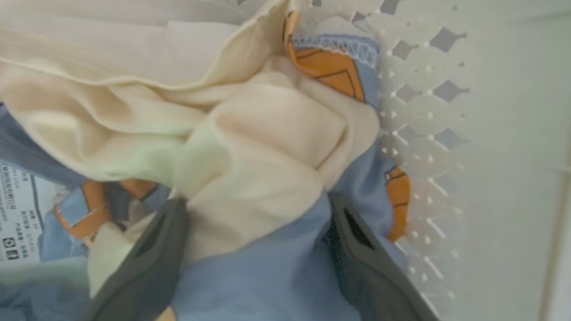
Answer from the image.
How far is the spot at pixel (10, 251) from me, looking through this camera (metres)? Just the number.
0.142

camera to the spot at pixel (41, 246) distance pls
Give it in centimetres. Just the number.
14.6

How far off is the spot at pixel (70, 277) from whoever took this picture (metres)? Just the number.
0.150

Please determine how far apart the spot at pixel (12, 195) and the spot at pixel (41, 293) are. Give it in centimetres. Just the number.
4.3

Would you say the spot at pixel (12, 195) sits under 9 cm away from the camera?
No

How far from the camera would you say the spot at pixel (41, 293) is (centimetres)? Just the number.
14.3

